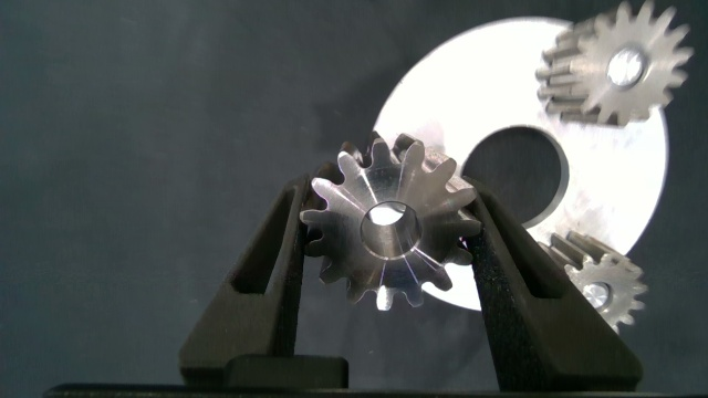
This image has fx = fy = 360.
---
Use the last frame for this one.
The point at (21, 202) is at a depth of 18.0 centimeters.
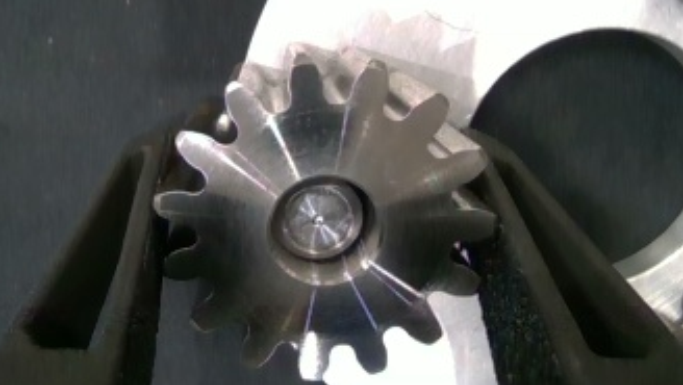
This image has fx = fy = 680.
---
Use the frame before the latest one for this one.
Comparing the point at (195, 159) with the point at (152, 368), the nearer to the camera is the point at (195, 159).
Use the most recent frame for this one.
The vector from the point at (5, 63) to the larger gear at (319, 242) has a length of 7.1 centimeters.
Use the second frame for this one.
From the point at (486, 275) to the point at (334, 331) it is 2.6 centimeters.
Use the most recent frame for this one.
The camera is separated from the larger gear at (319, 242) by 10.1 centimeters.
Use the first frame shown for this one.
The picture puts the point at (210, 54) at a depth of 16.0 centimeters.
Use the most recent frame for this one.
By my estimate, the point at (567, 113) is 13.6 centimeters from the camera.
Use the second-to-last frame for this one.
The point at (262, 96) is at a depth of 16.5 centimeters.
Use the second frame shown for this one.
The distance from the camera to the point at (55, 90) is 12.3 centimeters.
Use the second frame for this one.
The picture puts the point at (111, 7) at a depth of 12.0 centimeters.
